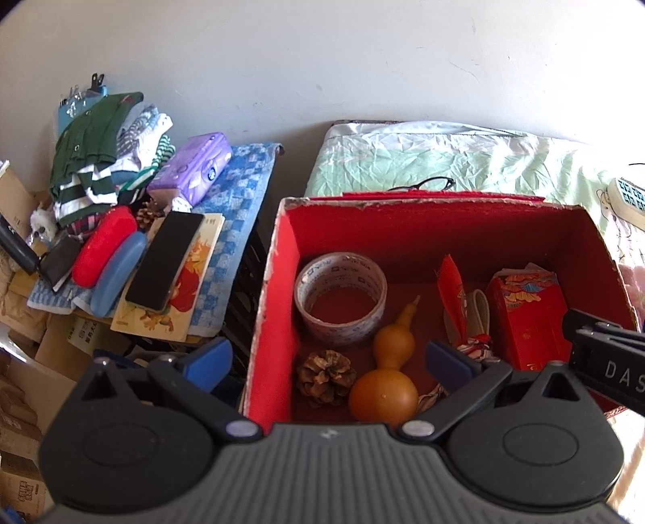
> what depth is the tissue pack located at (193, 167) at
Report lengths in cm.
Relative to the camera, the tissue pack located at (193, 167) sits at a depth of 45.3cm.
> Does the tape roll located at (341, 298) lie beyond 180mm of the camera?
Yes
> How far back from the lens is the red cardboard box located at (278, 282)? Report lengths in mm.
The z-distance from the camera to the red cardboard box located at (278, 282) is 223mm.
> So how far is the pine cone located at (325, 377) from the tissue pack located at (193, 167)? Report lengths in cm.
Going straight from the pine cone located at (325, 377) to the tissue pack located at (193, 167) covers 41.0cm.
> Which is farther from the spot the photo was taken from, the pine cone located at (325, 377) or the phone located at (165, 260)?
Comparing the phone located at (165, 260) and the pine cone located at (325, 377), the more distant object is the phone.
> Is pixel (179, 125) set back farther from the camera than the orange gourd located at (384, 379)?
Yes
